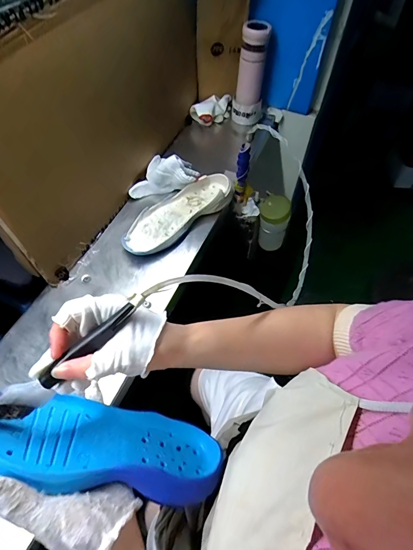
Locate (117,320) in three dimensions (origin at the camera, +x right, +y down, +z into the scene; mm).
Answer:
(-78, 40, 296)

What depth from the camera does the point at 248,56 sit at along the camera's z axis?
0.854m

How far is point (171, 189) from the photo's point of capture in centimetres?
81.0

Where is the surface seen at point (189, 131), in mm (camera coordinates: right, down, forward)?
(-48, -418, 980)

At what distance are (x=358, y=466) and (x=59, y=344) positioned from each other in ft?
0.843

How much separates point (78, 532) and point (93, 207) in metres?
0.594

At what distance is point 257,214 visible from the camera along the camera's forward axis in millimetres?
851

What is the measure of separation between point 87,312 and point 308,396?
0.656 feet

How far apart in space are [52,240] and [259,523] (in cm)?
57.6

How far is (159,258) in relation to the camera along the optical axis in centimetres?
70.8

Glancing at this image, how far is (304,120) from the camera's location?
3.356 ft

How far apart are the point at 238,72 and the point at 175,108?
8.24 inches

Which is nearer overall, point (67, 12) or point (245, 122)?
point (67, 12)

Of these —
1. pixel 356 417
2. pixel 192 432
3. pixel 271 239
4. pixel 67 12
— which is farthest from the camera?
pixel 271 239

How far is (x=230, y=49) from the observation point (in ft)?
2.860

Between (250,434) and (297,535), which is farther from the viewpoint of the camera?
(250,434)

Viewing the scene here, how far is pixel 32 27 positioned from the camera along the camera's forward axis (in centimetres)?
44.6

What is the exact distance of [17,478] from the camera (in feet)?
0.871

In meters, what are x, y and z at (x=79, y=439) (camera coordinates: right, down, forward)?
(-0.122, 0.159, 0.324)

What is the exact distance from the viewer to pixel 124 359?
0.285m

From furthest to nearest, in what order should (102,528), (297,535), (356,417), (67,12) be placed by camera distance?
(67,12) → (102,528) → (356,417) → (297,535)

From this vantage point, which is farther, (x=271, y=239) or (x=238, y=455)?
(x=271, y=239)

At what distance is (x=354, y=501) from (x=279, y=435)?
0.207m
